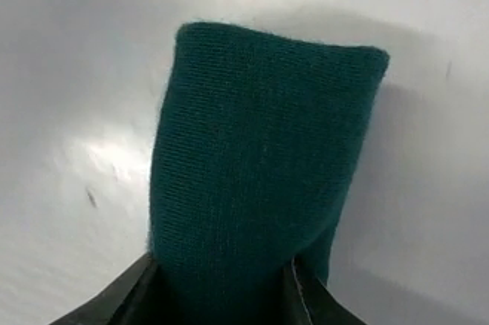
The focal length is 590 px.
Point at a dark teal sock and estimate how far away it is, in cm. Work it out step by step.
Position in the image: (266, 113)
Endpoints: (150, 207), (331, 245)
Size in pixels = √((331 - 150)² + (245 - 207)²) = 185 px
Physical size ≈ 4.2 cm
Distance = focal length × physical size / size in pixels = 590 × 4.2 / 185 = 13.4 cm
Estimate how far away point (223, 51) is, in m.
0.127
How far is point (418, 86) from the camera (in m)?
0.173
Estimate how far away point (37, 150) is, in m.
0.196
